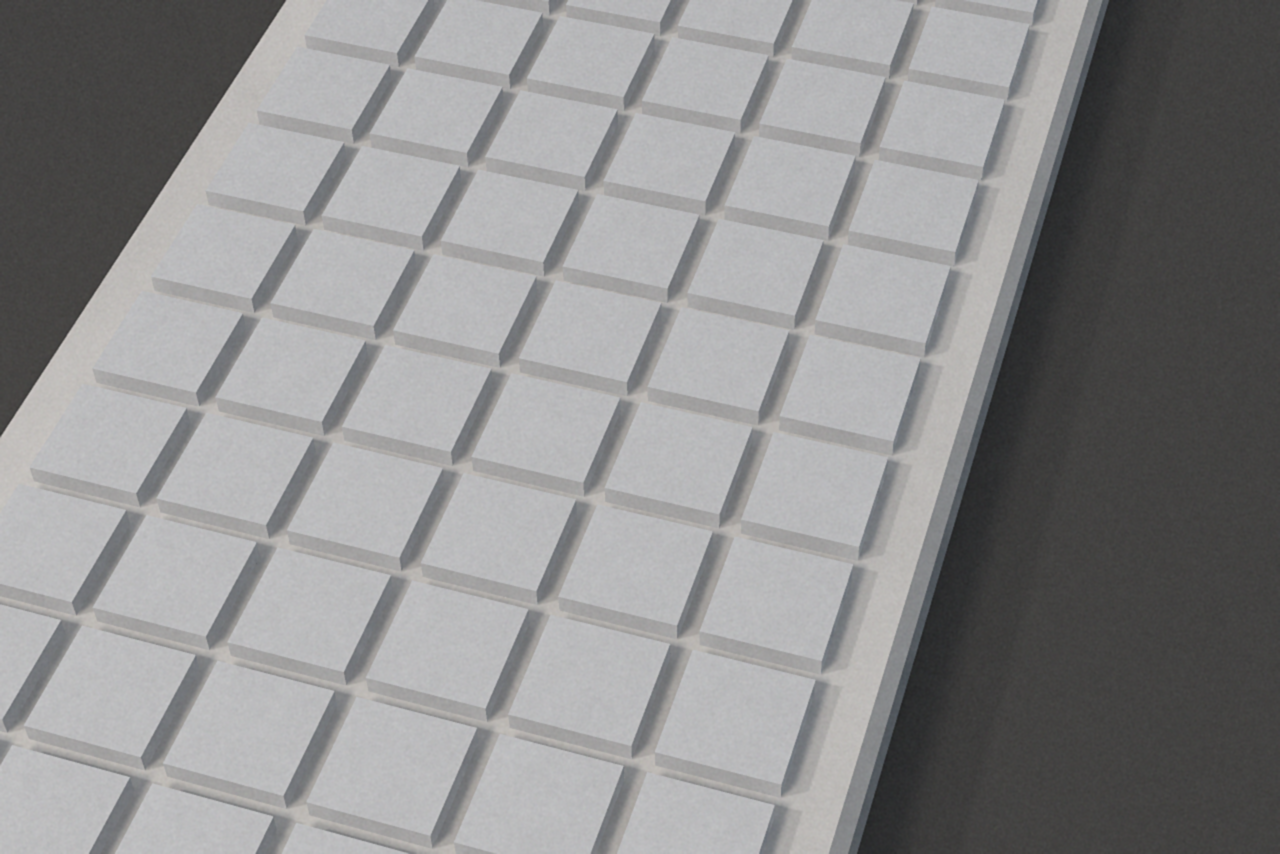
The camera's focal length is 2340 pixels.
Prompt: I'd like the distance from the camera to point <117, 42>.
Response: Approx. 15.9 in.

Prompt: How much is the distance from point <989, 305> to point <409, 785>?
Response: Approx. 4.5 in.

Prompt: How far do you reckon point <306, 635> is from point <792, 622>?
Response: Approx. 2.4 in.

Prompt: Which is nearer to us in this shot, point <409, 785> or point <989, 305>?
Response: Point <409, 785>.

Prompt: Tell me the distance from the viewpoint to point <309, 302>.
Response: Approx. 13.3 in.

